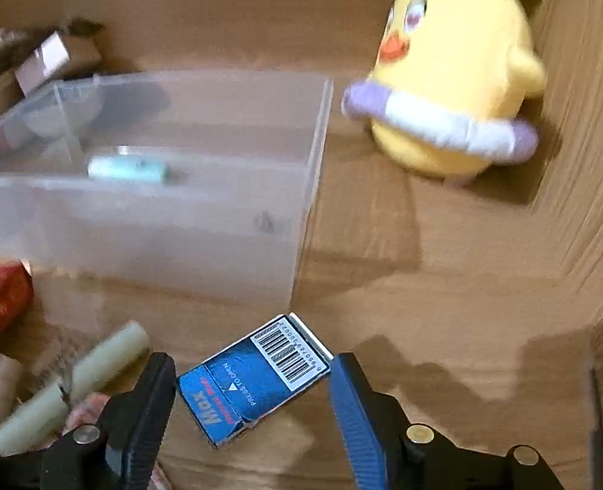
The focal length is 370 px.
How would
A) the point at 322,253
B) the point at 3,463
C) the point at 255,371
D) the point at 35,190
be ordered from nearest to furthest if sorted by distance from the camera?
the point at 3,463
the point at 255,371
the point at 35,190
the point at 322,253

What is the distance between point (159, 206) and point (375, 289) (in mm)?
125

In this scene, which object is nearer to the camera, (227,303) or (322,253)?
(227,303)

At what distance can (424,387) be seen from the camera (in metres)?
0.165

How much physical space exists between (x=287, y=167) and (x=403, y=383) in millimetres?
194

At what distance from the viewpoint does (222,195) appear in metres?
0.146

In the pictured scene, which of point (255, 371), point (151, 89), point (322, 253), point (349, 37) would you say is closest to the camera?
point (255, 371)

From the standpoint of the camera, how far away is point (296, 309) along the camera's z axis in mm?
196

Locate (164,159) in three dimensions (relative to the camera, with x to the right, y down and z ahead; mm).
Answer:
(-116, -75, 303)

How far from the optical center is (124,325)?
0.589 feet

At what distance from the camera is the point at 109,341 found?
154mm

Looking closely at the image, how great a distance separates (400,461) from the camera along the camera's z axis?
6.9 cm

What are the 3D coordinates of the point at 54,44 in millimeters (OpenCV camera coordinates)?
(-236, -209, 272)

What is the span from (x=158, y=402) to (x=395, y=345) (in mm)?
128

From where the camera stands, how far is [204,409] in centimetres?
10.8

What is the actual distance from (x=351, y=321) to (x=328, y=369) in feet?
0.239

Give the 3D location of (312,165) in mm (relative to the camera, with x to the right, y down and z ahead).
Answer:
(5, -35, 161)

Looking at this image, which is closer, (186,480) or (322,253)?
(186,480)

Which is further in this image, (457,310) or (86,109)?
(86,109)

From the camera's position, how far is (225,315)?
0.623ft

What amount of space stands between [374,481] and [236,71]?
0.394m

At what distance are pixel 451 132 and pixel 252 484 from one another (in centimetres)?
21.7

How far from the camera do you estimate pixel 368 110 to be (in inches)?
9.83
